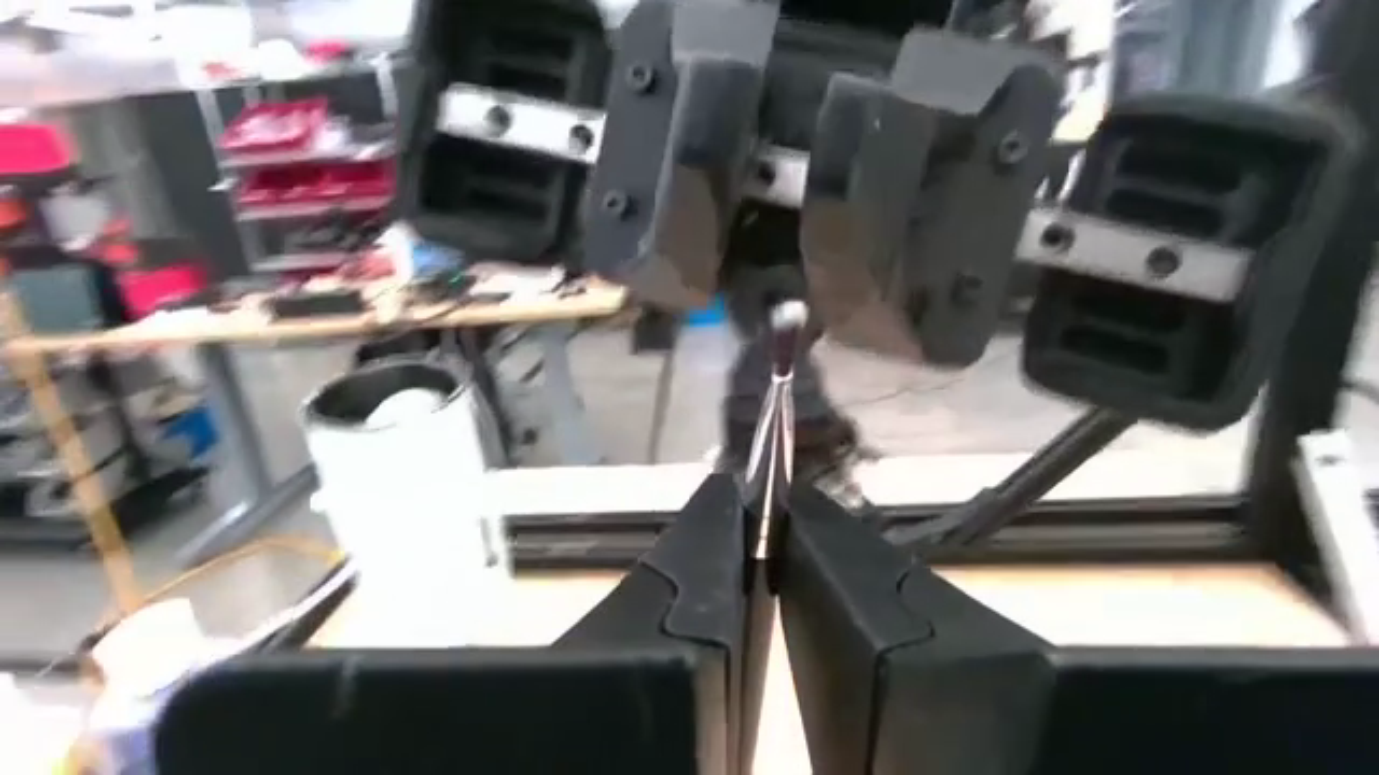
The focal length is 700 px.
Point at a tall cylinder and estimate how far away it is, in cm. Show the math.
Location: (395, 444)
Endpoints: (328, 515), (490, 492)
Apparent size = √((490 − 328)² + (515 − 492)²) = 164 px
True size ≈ 10.7 cm
Depth = focal length × true size / apparent size = 700 × 10.7 / 164 = 45.7 cm
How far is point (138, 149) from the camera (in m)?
4.435
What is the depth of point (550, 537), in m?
0.612
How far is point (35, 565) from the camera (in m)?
2.356
